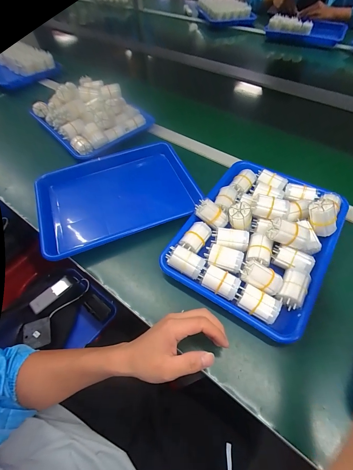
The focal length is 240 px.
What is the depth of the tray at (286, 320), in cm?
42.4
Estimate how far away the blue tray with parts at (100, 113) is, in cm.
65.8
